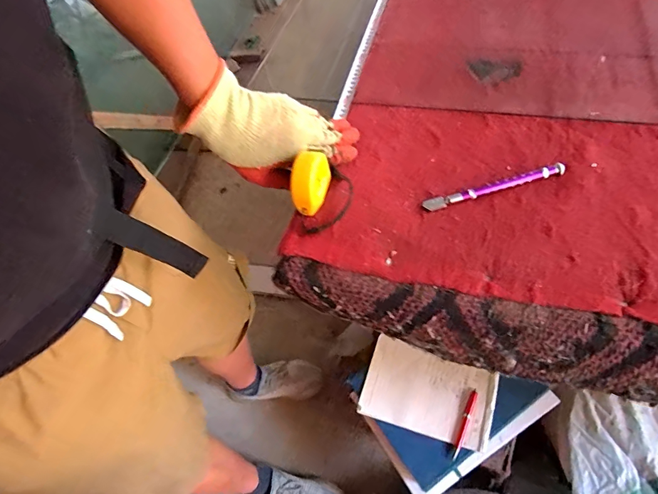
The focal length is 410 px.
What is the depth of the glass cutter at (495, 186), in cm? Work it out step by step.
Opposite edges: (421, 208), (566, 167)
Physical size across the view ~ 17.5 cm
Apparent size = sqrt((566 - 421)**2 + (208 - 167)**2) = 151 px
Distance = focal length * physical size / apparent size = 410 * 17.5 / 151 = 47.5 cm
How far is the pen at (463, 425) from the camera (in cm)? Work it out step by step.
Opposite edges: (475, 390), (453, 460)
Physical size across the view ~ 14.6 cm
Apparent size = sqrt((475 - 453)**2 + (460 - 390)**2) = 73 px
Distance = focal length * physical size / apparent size = 410 * 14.6 / 73 = 82.0 cm
